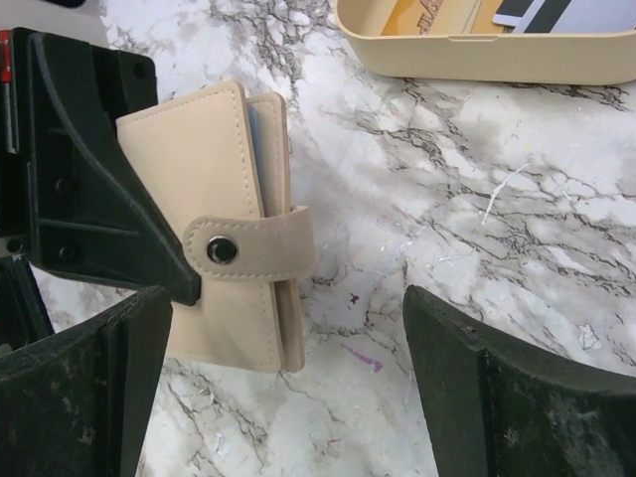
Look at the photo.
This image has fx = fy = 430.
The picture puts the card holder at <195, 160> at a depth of 15.7cm.
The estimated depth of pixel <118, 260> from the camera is 18.1cm.
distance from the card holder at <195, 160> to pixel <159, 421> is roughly 20.7cm
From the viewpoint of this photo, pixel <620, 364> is 18.9cm away.
